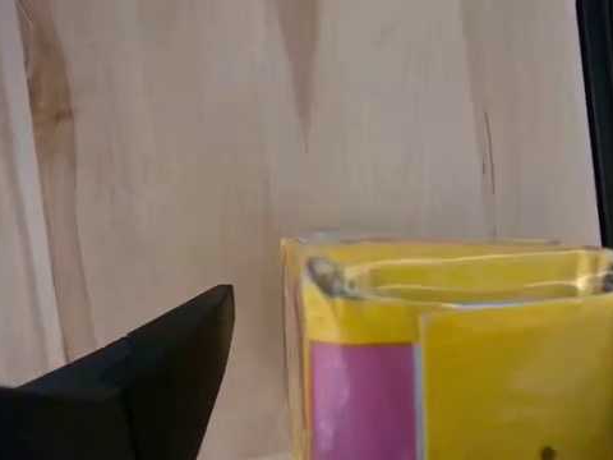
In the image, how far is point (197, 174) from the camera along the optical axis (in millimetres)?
168

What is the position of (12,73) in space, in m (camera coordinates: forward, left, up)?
(0.164, 0.114, 0.061)

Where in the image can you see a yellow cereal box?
(460, 345)

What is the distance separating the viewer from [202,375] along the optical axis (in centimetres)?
8.4

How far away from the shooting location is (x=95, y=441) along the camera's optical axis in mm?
51

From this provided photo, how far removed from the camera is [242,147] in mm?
169

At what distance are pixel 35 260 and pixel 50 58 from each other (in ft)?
0.260

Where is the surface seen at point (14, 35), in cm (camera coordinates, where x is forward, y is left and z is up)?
(16.4, 11.3, 7.6)

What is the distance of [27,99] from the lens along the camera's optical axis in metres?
0.164

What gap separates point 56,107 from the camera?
0.165m

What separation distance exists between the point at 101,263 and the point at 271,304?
69 millimetres

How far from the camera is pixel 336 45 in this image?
0.171 metres

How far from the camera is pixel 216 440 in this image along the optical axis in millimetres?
169

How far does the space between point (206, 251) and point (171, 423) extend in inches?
4.01

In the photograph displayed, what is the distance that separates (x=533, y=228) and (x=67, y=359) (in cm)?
20.1
